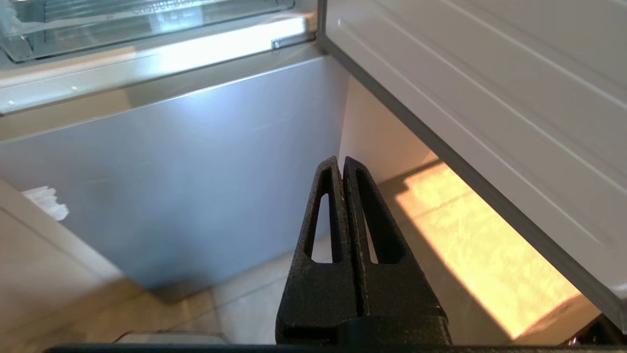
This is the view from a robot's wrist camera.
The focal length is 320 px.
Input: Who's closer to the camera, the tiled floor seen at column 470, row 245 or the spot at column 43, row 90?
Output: the spot at column 43, row 90
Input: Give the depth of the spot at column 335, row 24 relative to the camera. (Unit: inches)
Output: 20.0 inches
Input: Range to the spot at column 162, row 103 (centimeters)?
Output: 50.3 centimeters
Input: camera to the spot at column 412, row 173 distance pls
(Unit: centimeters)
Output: 140.2 centimeters
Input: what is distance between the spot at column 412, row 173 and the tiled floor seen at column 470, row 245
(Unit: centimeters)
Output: 37.6 centimeters
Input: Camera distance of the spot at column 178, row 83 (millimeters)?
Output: 527 millimeters
